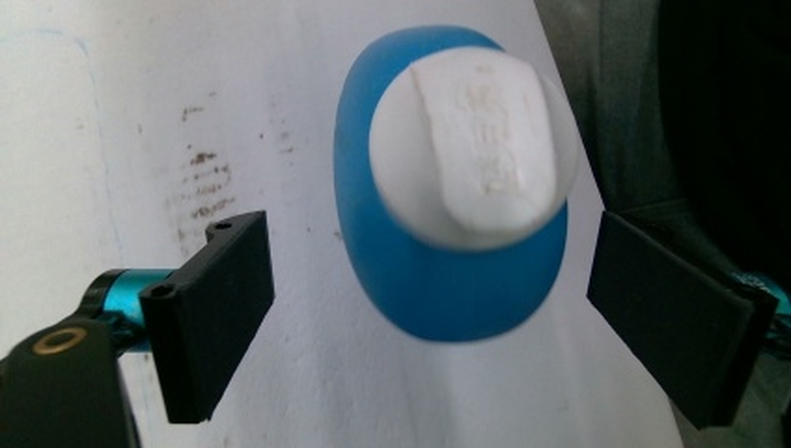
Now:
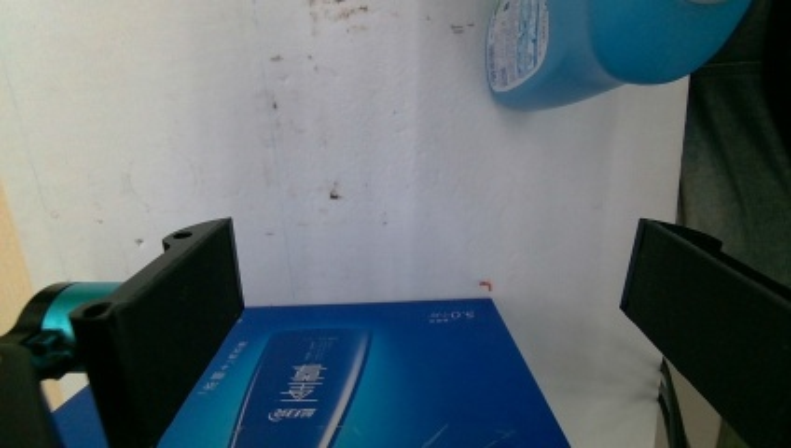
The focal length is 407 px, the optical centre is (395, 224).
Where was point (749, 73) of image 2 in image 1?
[681, 213]
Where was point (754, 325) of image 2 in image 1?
on the gripper
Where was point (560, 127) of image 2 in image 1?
hidden
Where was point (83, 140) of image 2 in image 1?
out of view
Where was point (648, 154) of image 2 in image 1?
[599, 331]
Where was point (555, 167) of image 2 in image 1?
[491, 369]
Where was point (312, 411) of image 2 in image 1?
out of view
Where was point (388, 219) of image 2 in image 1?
out of view
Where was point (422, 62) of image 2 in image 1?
[309, 277]
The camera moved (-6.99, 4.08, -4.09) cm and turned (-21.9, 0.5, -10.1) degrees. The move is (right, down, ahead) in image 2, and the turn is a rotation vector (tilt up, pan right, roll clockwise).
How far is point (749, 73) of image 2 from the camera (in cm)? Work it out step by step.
Match in image 1: (681, 213)
Lens distortion: small
Without the rotation = (681, 213) rotated by (21.9, -0.5, 10.1) degrees = (705, 105)
Parallax in x = 705 - 749 = -44 px
Pixels from centre = 705 - 395 = 310 px
Depth = (focal length × move right - pixels from centre × move ahead) / parallax = (407 × (-6.99) - 310 × (-4.09)) / (-44) = (-2844.93 - (-1267.9)) / (-44) = -1577.03 / (-44) = 35.8 cm
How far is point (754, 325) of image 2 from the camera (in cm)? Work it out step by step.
Match in image 1: it moves with the camera, so can't triangulate
Depth ≈ 6.6 cm
